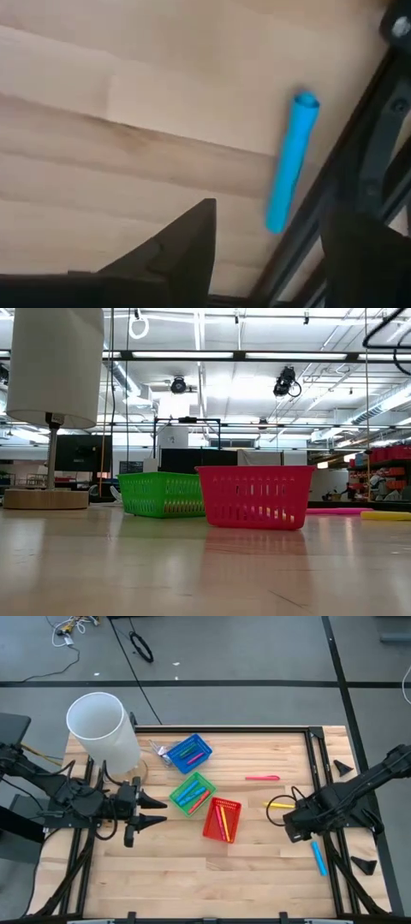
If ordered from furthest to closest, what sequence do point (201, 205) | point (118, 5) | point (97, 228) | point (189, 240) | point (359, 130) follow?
point (97, 228)
point (359, 130)
point (118, 5)
point (201, 205)
point (189, 240)

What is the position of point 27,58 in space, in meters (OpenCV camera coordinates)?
(-0.105, -0.057, 0.196)

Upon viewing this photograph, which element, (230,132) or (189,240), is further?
(230,132)

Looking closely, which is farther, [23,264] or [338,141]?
[23,264]

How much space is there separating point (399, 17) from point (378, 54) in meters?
0.04

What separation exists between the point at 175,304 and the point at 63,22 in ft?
0.58

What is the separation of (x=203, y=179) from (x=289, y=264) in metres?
0.13

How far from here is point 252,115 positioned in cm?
21.4

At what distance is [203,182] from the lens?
0.821ft

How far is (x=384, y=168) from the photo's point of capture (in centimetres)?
19.3

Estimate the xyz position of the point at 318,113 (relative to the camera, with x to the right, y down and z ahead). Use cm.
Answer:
(8.1, -2.8, 21.2)

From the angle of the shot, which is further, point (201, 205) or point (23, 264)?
point (23, 264)

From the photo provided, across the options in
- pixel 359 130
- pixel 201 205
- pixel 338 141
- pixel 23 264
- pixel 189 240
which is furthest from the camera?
pixel 23 264

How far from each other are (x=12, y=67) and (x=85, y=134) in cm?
5.7

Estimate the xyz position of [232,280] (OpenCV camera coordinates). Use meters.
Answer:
(0.029, 0.137, 0.329)

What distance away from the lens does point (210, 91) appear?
8.06 inches

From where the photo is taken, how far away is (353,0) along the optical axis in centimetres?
16.9

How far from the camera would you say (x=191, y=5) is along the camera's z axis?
17.5 cm

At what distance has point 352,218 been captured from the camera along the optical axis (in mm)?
82

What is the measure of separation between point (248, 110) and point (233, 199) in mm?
83

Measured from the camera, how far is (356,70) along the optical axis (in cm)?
19.3

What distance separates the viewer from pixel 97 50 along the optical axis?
7.55 inches

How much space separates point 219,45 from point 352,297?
15.4 centimetres
